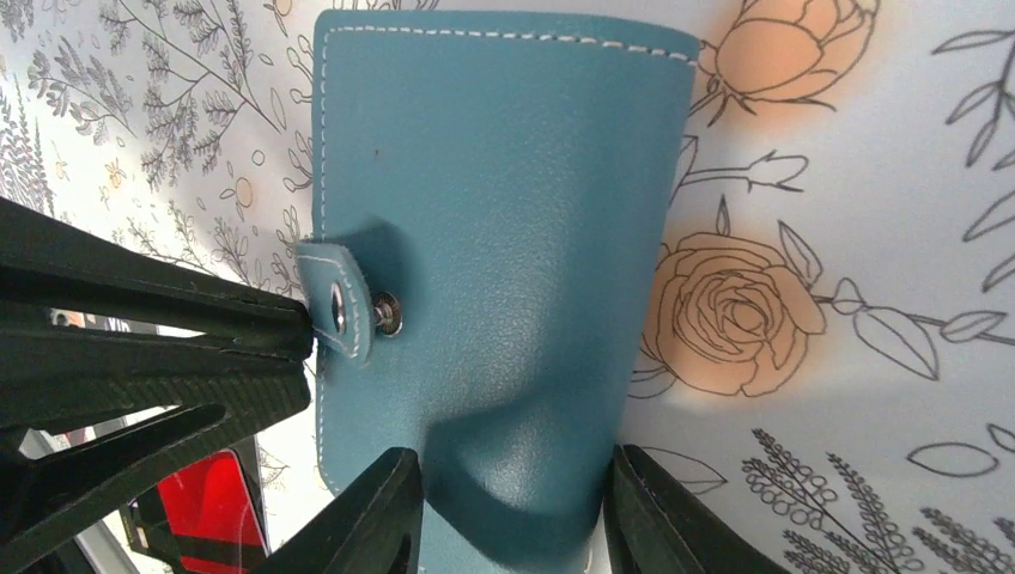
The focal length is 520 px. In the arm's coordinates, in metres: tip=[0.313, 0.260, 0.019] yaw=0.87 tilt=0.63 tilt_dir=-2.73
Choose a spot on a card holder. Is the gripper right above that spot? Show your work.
Card holder: pixel (498, 116)
Going straight down, the gripper lands at: (520, 474)
Gap right in the picture ≈ 0.004 m
Gap up in the picture ≈ 0.061 m
Picture right, in the arm's axes = (cos(yaw), sin(yaw)) = (cos(0.87), sin(0.87)) = (0.645, 0.764)
Picture up, in the arm's axes = (-sin(yaw), cos(yaw)) = (-0.764, 0.645)
Move = gap right × picture right + gap up × picture up = 0.004 × (0.645, 0.764) + 0.061 × (-0.764, 0.645) = (-0.044, 0.042) m
Goal = tip + move = (0.313, 0.260) + (-0.044, 0.042) = (0.269, 0.302) m
Distance to move = √((-0.044)² + 0.042²) = 0.061 m
Lined up (within 0.02 m)? 0.061 ≥ 0.02, so no
